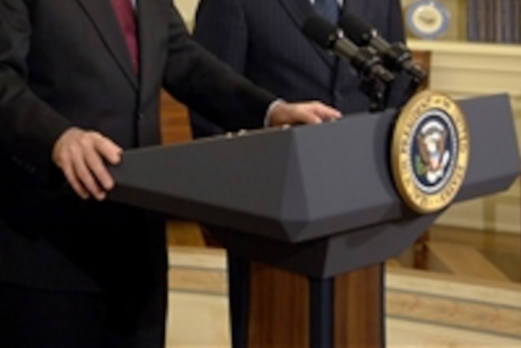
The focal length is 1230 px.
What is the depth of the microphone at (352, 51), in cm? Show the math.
Edges: (306, 20), (391, 81)
Actual size across the line of sight ≈ 16.5 cm
Size in the image = √((391 - 306)² + (81 - 20)²) = 105 px
Depth = focal length × actual size / size in the image = 1230 × 16.5 / 105 = 193.3 cm
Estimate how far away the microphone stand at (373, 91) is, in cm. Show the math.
Edges: (373, 75), (373, 112)
Actual size across the line of sight ≈ 5.5 cm
Size in the image = 112 - 75 = 37 px
Depth = focal length × actual size / size in the image = 1230 × 5.5 / 37 = 182.8 cm
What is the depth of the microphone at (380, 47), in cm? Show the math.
Edges: (338, 21), (427, 75)
Actual size across the line of sight ≈ 16.2 cm
Size in the image = √((427 - 338)² + (75 - 21)²) = 104 px
Depth = focal length × actual size / size in the image = 1230 × 16.2 / 104 = 191.6 cm
